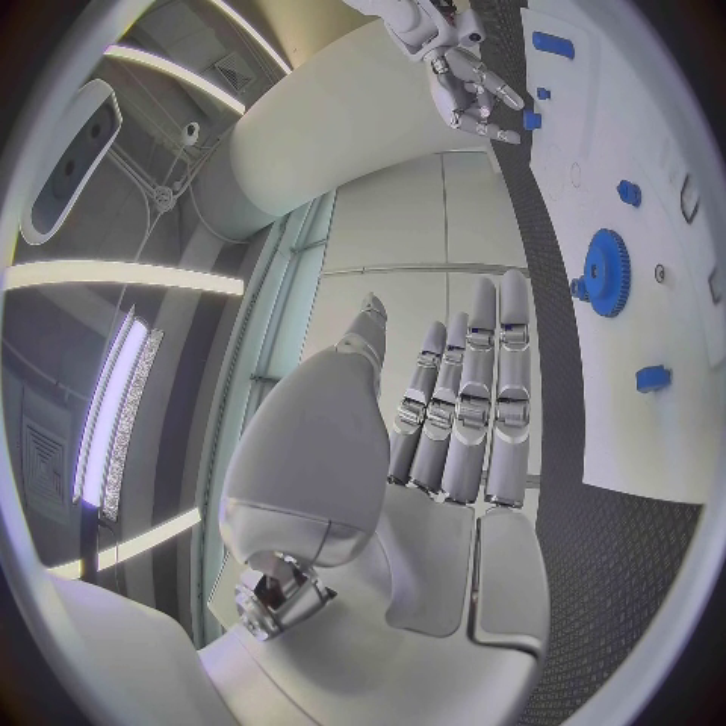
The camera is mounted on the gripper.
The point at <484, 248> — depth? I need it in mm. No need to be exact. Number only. 811
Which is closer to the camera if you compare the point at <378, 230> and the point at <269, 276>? point at <378, 230>
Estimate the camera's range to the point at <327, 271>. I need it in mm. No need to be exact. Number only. 1187
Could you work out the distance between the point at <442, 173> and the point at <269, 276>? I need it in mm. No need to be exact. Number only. 1615
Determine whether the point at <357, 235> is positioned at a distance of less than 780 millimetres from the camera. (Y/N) N
